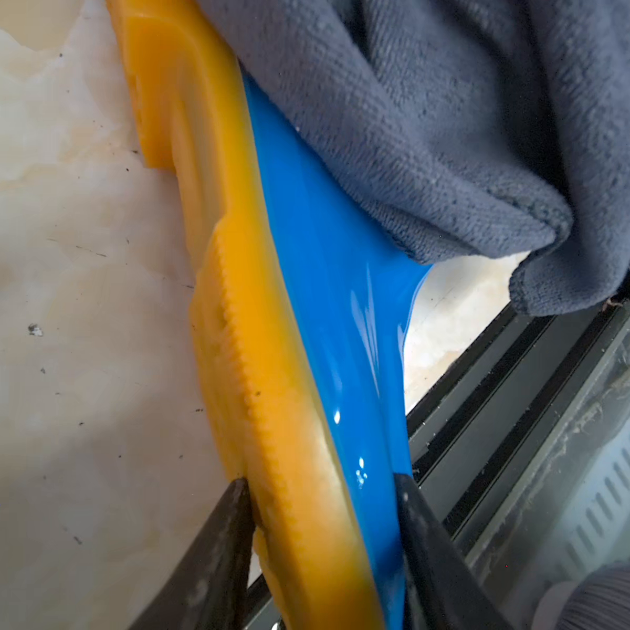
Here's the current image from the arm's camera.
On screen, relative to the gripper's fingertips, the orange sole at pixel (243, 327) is higher.
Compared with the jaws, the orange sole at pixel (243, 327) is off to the left.
